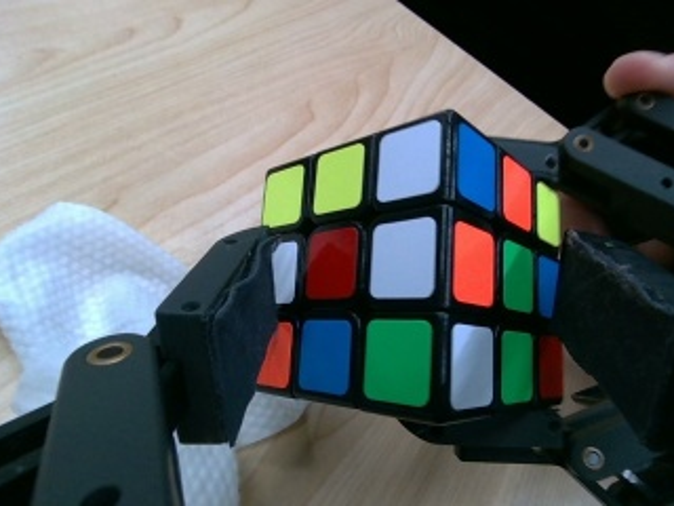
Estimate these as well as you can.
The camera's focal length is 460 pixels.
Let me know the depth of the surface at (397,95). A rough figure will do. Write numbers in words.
Three hundred twenty-six millimetres
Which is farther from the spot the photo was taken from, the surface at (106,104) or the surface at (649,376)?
The surface at (106,104)
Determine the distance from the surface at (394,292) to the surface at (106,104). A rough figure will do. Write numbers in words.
Two hundred four millimetres
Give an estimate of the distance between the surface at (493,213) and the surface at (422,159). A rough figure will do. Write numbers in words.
Twenty-one millimetres
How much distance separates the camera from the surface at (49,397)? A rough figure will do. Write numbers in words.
One hundred fifty-two millimetres
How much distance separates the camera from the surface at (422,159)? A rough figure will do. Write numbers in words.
Ninety-six millimetres
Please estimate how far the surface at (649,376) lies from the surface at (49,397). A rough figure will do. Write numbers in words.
One hundred sixty-six millimetres
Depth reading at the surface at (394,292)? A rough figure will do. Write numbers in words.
Ninety-five millimetres
